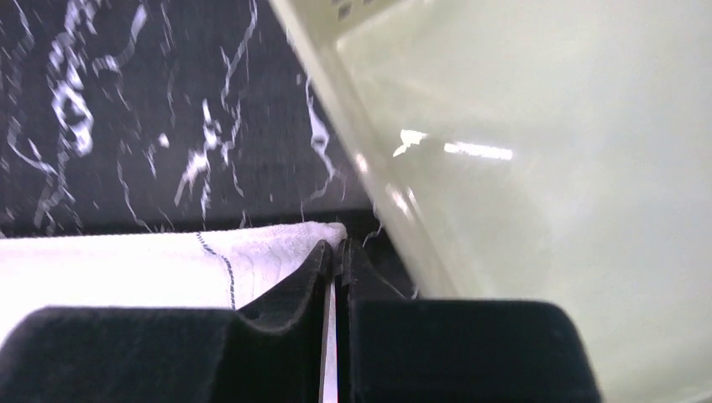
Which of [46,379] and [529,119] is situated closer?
[46,379]

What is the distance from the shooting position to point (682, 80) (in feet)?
0.589

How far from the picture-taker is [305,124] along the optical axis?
0.690 ft

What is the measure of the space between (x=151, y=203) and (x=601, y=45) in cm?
26.9

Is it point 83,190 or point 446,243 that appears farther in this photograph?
point 83,190

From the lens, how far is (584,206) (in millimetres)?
193

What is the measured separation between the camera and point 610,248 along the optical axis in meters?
0.193

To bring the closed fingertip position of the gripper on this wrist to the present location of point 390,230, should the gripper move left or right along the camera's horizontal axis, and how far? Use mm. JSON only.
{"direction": "right", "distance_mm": 28}

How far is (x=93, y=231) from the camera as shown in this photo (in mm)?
233

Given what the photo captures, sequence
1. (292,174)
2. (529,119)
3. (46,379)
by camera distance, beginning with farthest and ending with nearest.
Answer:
1. (292,174)
2. (529,119)
3. (46,379)

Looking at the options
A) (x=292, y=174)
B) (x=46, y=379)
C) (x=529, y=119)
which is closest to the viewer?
(x=46, y=379)

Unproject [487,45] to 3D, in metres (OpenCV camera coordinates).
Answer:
(0.069, -0.084, 0.191)

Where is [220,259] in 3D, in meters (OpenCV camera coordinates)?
(-0.078, 0.031, 0.210)

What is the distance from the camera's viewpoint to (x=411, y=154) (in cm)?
20.2

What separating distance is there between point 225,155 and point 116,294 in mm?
108

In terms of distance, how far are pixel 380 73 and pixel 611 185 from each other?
136 mm

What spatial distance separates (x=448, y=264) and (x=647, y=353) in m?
0.117

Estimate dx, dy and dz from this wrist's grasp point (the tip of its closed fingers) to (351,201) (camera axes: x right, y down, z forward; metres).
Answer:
(0.005, -0.020, 0.062)

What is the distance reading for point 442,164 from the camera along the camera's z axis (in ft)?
0.657

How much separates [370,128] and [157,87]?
0.133 metres

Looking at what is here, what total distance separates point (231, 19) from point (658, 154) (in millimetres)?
243

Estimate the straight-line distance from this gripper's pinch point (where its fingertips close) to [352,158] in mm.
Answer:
73

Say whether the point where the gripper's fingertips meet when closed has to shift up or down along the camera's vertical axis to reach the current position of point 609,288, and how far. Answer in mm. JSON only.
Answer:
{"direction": "down", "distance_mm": 28}

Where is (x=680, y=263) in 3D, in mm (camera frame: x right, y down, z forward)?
(170, 30, 189)

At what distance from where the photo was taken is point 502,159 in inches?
7.71

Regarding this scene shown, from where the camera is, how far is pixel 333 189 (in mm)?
212

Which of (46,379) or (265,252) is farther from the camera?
(265,252)
